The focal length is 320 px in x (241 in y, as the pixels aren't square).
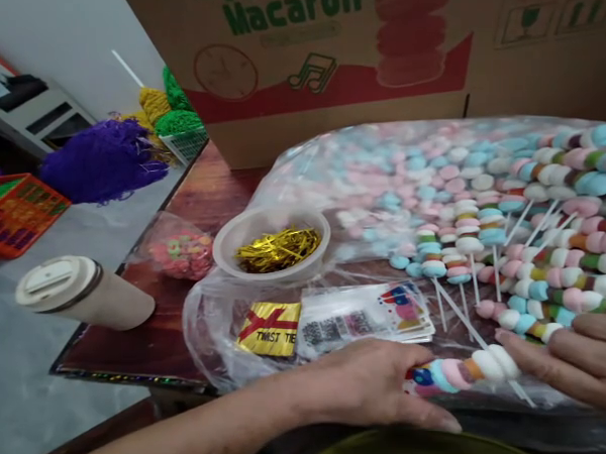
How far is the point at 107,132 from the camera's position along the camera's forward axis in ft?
6.34

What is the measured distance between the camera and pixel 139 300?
437 millimetres

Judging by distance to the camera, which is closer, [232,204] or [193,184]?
[232,204]

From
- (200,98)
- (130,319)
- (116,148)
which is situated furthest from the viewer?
(116,148)

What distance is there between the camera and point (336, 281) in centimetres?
42.6

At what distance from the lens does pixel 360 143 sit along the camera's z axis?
0.50 metres

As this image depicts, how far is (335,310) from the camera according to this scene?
1.271 ft

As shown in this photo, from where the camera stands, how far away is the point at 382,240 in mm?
437

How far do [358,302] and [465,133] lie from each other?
35.0cm

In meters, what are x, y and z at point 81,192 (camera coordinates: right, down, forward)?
(-1.383, -0.287, 2.041)

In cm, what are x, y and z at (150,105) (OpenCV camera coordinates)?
(-85.8, -91.0, 184.2)

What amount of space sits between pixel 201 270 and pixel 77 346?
8.63 inches

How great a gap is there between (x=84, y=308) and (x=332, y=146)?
44.0cm

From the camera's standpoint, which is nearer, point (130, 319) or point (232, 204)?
point (130, 319)

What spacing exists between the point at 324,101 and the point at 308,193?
21.1cm

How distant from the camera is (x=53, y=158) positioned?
7.027 ft

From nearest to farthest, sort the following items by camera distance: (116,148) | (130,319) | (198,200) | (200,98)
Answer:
1. (130,319)
2. (200,98)
3. (198,200)
4. (116,148)

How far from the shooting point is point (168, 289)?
0.49 m

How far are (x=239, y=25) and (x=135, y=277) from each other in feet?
1.74

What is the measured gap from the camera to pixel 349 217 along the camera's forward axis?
49.6 cm

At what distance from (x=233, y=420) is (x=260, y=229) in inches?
13.99

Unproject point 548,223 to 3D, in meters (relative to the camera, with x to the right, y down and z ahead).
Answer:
(0.263, -0.005, 0.330)
